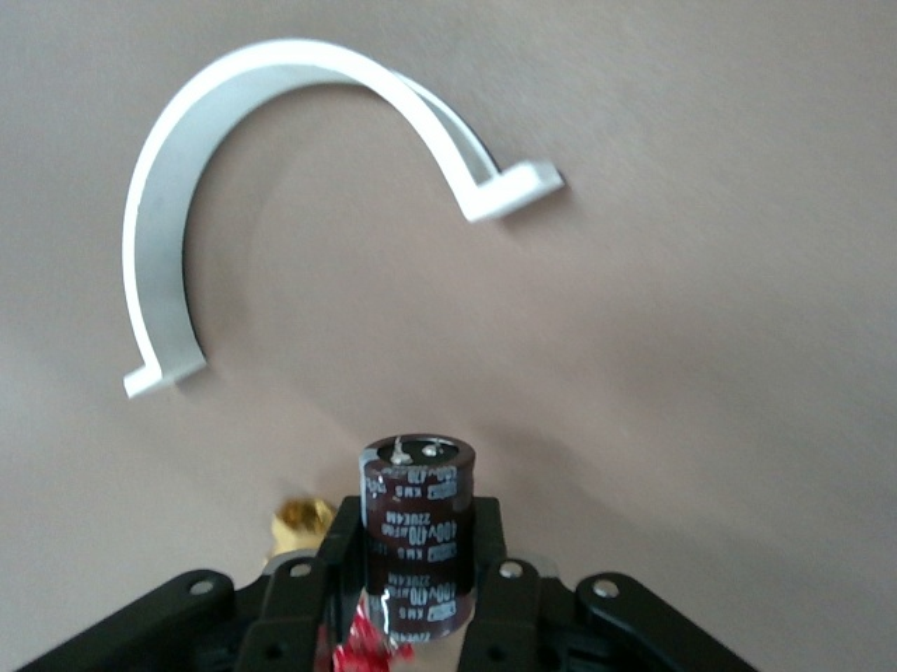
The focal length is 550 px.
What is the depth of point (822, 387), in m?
0.158
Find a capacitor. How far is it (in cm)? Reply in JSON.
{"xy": [415, 475], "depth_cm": 13.1}
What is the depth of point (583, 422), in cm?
18.6
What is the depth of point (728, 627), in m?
0.181
